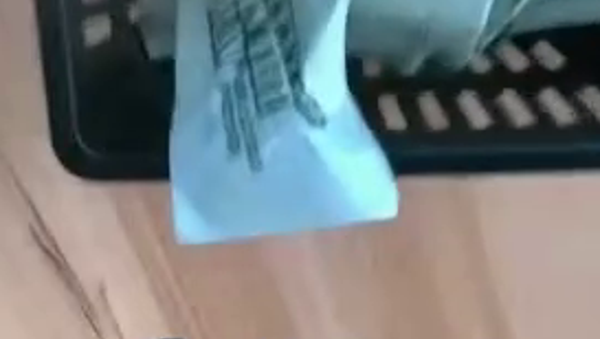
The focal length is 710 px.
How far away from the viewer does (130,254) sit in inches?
6.98

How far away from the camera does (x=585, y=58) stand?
14.0 cm

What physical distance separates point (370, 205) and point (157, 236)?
0.270 feet

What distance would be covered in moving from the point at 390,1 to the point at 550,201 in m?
0.08

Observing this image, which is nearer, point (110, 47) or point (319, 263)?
point (110, 47)

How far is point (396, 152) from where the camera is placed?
11.9 centimetres

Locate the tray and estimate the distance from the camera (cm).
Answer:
(106,146), 11.3 cm

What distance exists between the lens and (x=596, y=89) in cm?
13.4

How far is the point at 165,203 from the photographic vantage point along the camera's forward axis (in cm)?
17.4

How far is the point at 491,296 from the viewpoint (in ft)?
0.62

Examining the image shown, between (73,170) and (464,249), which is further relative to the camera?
(464,249)

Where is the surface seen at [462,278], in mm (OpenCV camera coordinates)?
(39, 28, 187)

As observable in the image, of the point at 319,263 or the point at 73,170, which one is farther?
the point at 319,263

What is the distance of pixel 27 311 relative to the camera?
0.590 feet

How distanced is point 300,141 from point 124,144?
0.03 meters

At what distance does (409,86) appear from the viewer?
0.441 ft

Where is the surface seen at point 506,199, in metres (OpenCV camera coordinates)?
(0.047, 0.008, 0.181)
